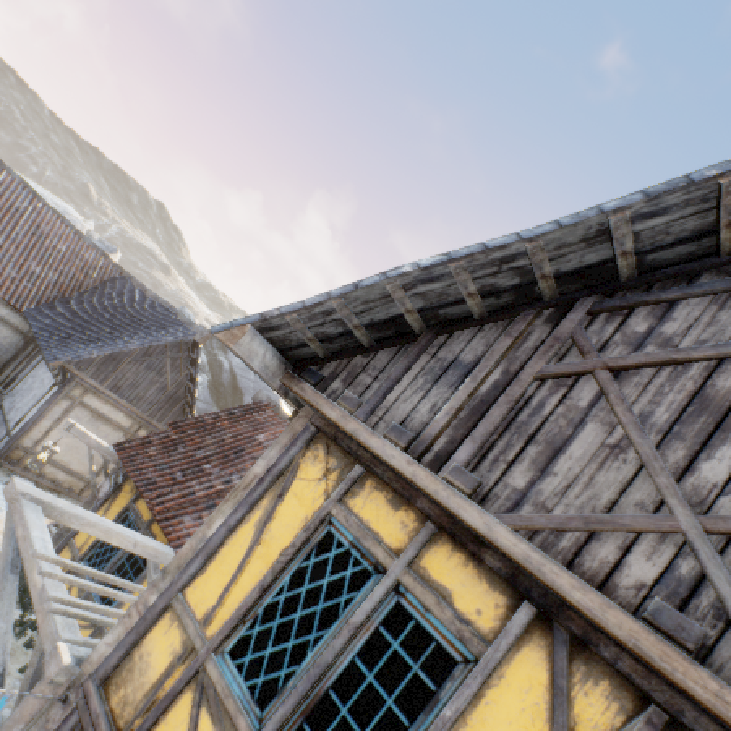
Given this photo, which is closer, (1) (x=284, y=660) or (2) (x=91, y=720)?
(1) (x=284, y=660)

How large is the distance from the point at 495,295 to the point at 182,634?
3528mm

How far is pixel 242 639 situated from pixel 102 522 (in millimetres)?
4394

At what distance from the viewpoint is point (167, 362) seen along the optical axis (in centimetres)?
1495

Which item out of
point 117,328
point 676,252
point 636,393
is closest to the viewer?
point 636,393

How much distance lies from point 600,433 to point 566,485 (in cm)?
38

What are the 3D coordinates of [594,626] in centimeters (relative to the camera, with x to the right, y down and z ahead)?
(119, 137, 271)

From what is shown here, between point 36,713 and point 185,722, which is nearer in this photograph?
point 185,722

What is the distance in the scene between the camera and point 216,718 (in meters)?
3.40

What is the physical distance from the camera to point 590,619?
8.40 ft

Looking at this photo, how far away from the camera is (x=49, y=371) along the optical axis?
568 inches

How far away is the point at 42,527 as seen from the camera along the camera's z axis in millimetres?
5939

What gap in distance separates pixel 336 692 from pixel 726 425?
2.74 meters

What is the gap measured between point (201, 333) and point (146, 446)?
4.76 meters

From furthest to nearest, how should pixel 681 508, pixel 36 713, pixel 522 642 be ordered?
pixel 36 713 → pixel 522 642 → pixel 681 508

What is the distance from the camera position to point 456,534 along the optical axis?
3360mm

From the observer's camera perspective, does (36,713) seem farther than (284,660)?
Yes

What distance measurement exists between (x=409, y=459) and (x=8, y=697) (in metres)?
3.57

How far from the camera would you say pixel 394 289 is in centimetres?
382

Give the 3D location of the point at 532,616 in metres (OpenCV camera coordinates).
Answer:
(0.93, 1.42, 2.91)

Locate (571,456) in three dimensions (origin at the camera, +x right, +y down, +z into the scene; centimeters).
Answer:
(121, 54, 310)

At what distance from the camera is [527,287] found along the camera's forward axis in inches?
147

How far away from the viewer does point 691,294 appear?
131 inches
